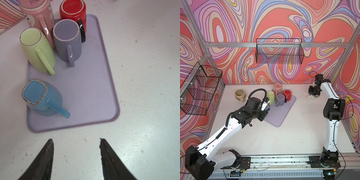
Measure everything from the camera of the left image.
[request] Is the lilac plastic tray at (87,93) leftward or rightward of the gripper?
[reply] right
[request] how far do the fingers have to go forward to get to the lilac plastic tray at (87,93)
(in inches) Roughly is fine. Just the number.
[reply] 8
